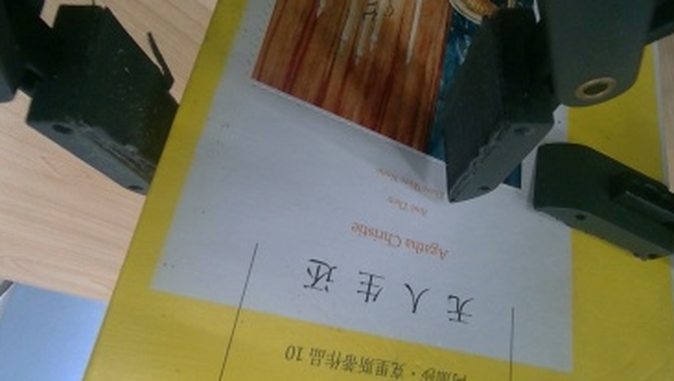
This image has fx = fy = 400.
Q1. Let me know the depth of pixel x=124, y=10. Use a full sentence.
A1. Along the camera's viewing axis, pixel x=124, y=10 is 21.0 cm out.

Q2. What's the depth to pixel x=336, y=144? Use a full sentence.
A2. The estimated depth of pixel x=336, y=144 from the camera is 8.8 cm.

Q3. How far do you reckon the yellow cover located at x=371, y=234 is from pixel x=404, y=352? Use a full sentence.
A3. From the yellow cover located at x=371, y=234 to pixel x=404, y=352 it is 2.5 cm.

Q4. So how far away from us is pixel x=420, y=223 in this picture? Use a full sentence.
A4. Looking through the camera, pixel x=420, y=223 is about 9.0 cm away.

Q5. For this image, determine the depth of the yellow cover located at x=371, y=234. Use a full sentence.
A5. The distance from the camera to the yellow cover located at x=371, y=234 is 8.6 cm.

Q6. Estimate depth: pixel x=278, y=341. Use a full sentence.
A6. Relative to the camera, pixel x=278, y=341 sits at a depth of 7.4 cm.

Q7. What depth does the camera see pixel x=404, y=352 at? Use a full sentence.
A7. The range from the camera to pixel x=404, y=352 is 8.1 cm.

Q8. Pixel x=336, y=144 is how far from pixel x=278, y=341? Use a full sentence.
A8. A straight line from pixel x=278, y=341 to pixel x=336, y=144 would be 4.2 cm long.

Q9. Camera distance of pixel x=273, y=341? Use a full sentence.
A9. Along the camera's viewing axis, pixel x=273, y=341 is 7.4 cm out.

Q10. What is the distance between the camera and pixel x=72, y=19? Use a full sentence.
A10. Pixel x=72, y=19 is at a depth of 6.9 cm.

